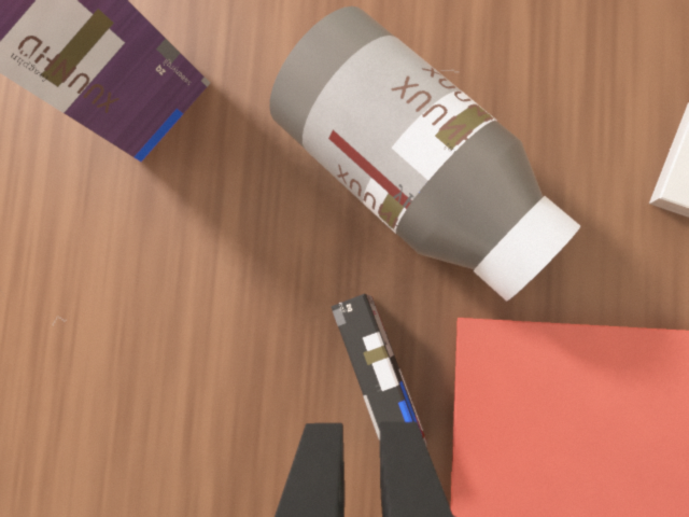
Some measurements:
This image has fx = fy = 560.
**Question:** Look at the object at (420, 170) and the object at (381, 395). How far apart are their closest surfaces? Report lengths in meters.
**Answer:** 0.020

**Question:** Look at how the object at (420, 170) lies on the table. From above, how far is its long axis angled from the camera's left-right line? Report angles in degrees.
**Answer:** 44

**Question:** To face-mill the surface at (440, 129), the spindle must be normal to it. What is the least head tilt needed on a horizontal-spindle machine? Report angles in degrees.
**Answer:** 77

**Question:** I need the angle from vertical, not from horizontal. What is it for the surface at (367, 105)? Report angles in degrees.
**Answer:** 82

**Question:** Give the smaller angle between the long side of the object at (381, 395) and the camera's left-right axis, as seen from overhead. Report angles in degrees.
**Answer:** 70

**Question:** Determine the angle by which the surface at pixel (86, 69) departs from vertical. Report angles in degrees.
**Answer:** 13

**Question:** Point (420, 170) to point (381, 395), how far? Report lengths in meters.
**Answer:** 0.068

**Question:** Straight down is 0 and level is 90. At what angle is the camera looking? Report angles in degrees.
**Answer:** 12

